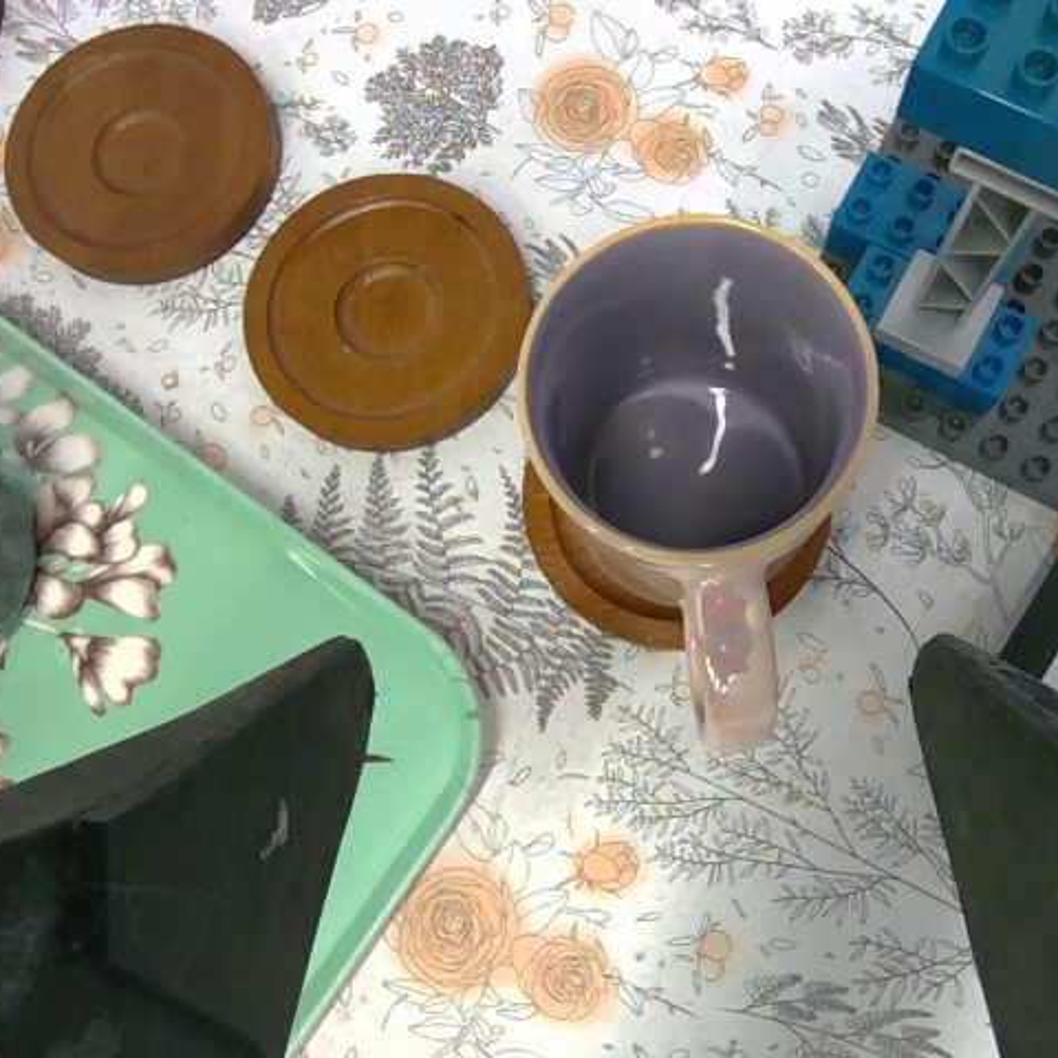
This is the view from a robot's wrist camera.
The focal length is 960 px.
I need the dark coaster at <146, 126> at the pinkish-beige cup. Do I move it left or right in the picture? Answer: Right.
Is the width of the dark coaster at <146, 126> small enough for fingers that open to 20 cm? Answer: Yes.
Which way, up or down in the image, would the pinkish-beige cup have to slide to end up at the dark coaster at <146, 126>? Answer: Up.
